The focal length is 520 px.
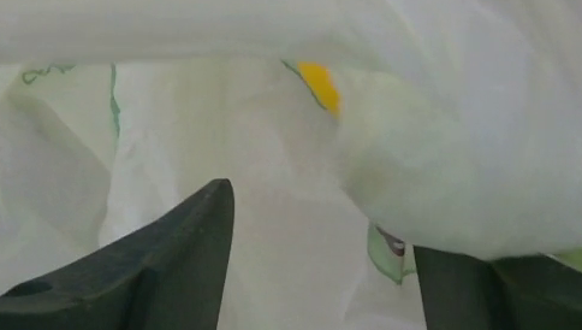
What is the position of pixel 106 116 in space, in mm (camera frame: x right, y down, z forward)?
(-75, -20, 219)

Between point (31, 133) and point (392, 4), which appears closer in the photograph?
point (392, 4)

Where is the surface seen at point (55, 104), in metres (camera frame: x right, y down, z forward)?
(-0.100, -0.026, 0.229)

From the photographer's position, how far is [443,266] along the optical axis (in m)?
0.109

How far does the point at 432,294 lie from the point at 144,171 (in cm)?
12.5

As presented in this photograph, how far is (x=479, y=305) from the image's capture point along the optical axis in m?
0.085

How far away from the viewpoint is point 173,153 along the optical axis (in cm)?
20.1

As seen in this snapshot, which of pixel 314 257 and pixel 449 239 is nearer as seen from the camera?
pixel 449 239

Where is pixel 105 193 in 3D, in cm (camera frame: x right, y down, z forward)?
(-7.4, 1.1, 21.7)

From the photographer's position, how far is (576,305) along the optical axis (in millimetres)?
58

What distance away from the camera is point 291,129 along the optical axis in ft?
0.626

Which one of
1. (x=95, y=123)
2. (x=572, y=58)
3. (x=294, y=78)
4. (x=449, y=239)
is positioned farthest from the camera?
(x=95, y=123)

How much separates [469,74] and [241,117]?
0.274 feet

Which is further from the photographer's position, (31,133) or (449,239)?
(31,133)

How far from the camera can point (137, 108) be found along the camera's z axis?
0.688 ft

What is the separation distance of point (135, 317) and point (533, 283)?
57 mm

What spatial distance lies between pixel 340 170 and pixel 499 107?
5.7 centimetres

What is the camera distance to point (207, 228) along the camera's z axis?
0.120 metres

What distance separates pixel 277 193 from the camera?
189mm

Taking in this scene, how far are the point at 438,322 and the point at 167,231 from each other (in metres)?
0.061

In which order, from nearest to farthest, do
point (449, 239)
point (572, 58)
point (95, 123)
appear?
point (449, 239), point (572, 58), point (95, 123)

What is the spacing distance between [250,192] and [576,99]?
11.7 centimetres

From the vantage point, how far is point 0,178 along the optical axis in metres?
0.235
